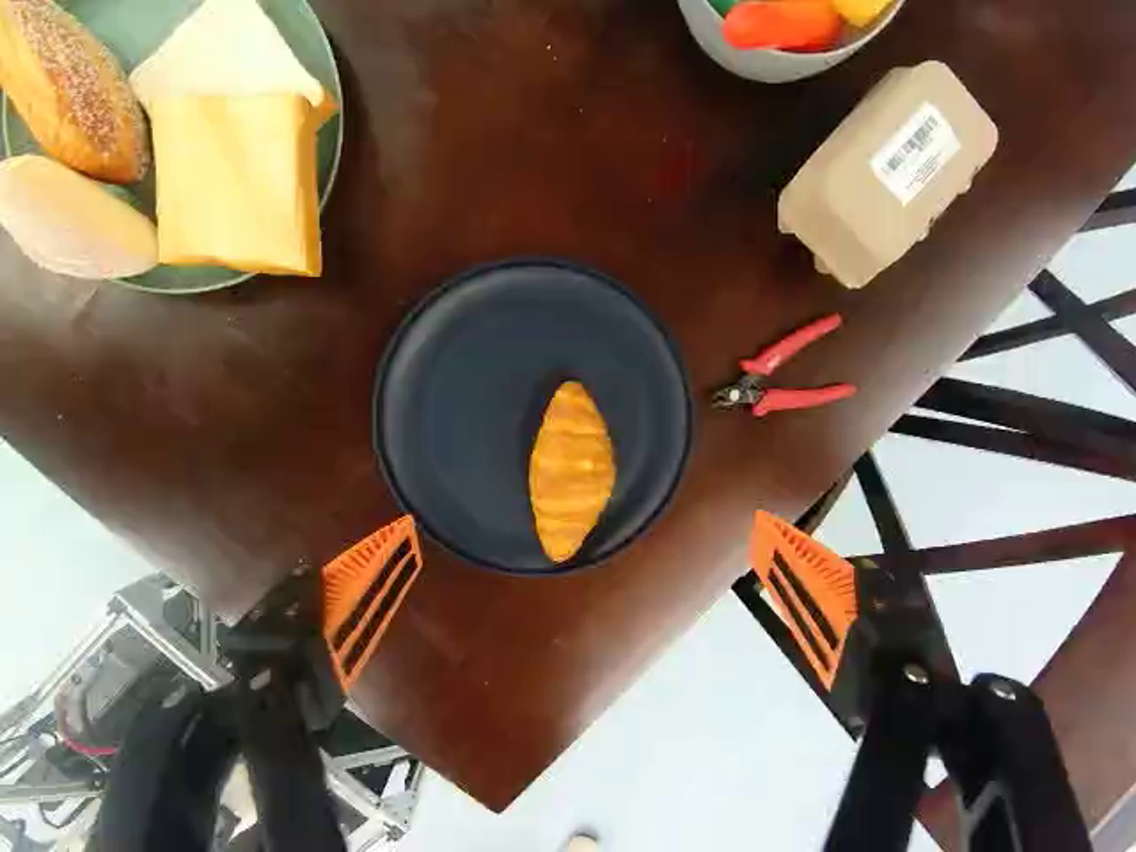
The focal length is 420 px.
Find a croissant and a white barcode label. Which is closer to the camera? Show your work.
Croissant: at (572, 473), depth ≈ 32.2 cm
White barcode label: at (915, 155), depth ≈ 28.1 cm
Compare the depths: 28.1 < 32.2
Closer: white barcode label
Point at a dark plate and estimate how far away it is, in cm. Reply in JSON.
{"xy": [435, 409], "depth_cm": 35.6}
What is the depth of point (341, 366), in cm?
35.0
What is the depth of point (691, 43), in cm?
32.9
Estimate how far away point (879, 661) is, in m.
0.108
